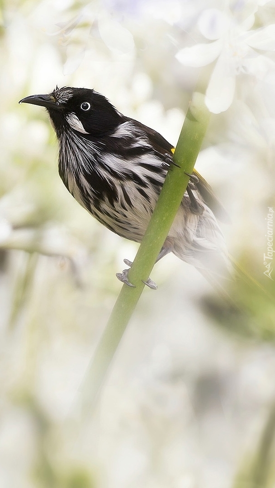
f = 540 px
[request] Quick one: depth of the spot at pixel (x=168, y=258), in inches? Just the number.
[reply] 10.8
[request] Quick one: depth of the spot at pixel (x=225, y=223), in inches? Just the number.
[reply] 11.0
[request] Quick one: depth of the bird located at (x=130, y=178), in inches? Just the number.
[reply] 10.1
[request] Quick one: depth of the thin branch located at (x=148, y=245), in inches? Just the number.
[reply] 9.6
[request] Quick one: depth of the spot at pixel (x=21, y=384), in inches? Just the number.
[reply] 10.4
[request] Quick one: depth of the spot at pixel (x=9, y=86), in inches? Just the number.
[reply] 11.0
